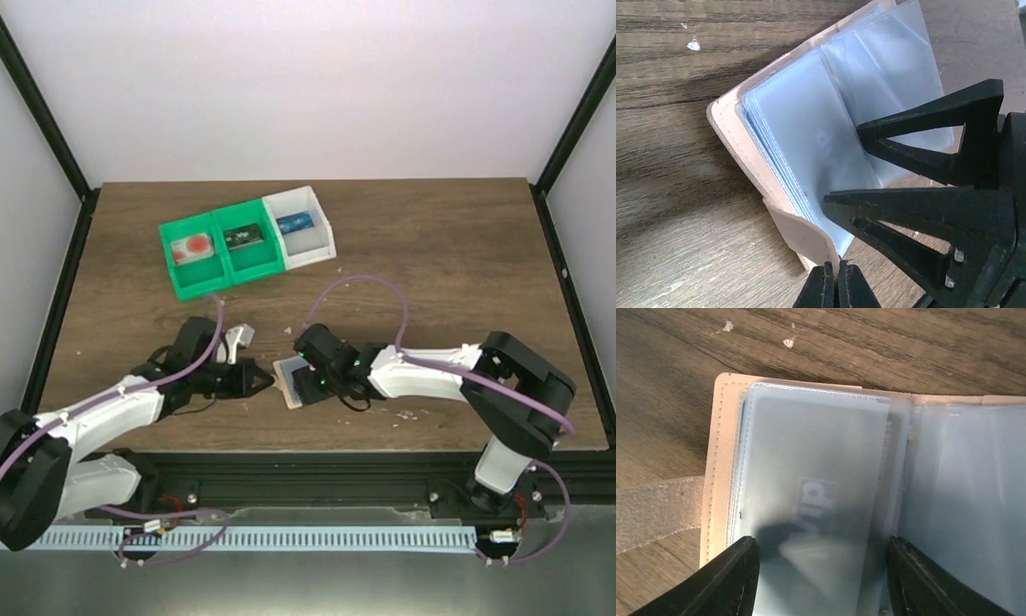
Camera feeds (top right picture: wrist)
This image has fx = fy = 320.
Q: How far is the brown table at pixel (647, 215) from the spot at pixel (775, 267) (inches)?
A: 2.5 in
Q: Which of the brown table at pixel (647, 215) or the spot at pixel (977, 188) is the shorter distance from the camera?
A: the brown table at pixel (647, 215)
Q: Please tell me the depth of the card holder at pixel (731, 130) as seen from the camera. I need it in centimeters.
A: 12.9 cm
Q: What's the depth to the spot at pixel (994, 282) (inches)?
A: 4.2 in
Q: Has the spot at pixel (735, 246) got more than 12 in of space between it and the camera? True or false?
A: false
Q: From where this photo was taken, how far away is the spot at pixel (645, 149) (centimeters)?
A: 11.8 cm
